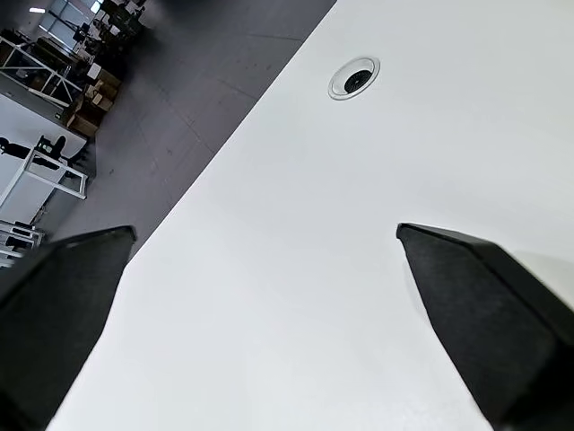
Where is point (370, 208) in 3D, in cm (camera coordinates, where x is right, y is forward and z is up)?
(7.8, 25.2, 2.0)

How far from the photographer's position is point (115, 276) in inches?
3.53

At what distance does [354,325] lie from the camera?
0.703ft

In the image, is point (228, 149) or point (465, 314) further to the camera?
point (228, 149)

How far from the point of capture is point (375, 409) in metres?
0.180

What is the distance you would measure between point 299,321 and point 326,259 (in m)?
0.062

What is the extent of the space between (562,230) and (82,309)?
0.240 metres

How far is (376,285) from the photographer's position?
0.712ft

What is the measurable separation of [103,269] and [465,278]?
0.330ft

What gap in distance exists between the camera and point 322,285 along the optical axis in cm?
24.8

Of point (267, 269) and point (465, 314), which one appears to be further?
point (267, 269)

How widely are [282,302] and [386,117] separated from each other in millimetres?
222

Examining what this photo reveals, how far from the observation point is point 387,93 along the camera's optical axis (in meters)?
0.304

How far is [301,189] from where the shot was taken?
1.060 feet

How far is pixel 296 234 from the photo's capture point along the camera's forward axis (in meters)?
0.297

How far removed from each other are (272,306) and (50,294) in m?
0.227

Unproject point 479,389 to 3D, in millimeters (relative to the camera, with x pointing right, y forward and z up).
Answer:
(44, 62, -36)

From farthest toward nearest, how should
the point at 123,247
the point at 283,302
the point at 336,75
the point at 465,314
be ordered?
the point at 336,75
the point at 283,302
the point at 123,247
the point at 465,314

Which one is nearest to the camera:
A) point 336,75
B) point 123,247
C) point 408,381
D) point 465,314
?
point 465,314

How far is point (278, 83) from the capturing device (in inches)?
18.46

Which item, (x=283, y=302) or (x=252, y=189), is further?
(x=252, y=189)

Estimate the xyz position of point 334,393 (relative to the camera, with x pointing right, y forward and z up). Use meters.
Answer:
(0.035, 0.201, -0.121)

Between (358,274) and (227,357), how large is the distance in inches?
6.49
